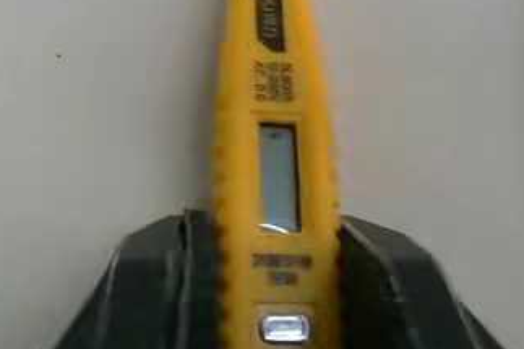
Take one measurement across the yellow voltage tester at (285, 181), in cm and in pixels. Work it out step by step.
Physical span ≈ 1.8 cm
Edge pixels: (215, 184), (335, 180)
Span in the image = √((335 - 215)² + (184 - 180)²) = 120 px
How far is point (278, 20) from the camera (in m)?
0.10
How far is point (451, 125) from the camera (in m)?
0.10
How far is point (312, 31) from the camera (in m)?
0.10
